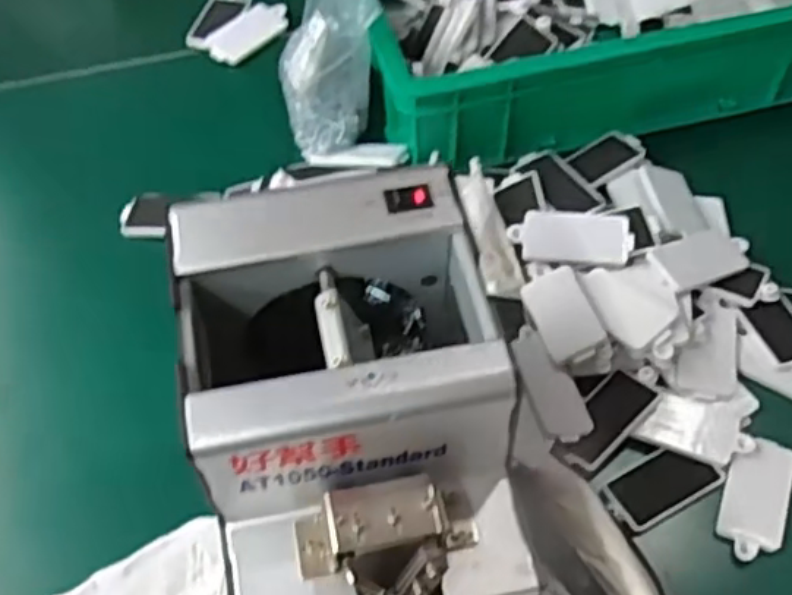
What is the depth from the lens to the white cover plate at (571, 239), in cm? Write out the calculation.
Edge pixels: (509, 234), (634, 240)
Real size parallel to the image plane ≈ 7.4 cm
Size in pixels = √((634 − 509)² + (240 − 234)²) = 125 px
Focal length ≈ 850 px
Depth = focal length × real size ÷ size in pixels = 850 × 7.4 ÷ 125 = 50.3 cm
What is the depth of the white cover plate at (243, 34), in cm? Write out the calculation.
Edge pixels: (211, 59), (285, 4)
Real size parallel to the image plane ≈ 7.0 cm
Size in pixels = √((285 − 211)² + (59 − 4)²) = 92 px
Depth = focal length × real size ÷ size in pixels = 850 × 7.0 ÷ 92 = 64.7 cm
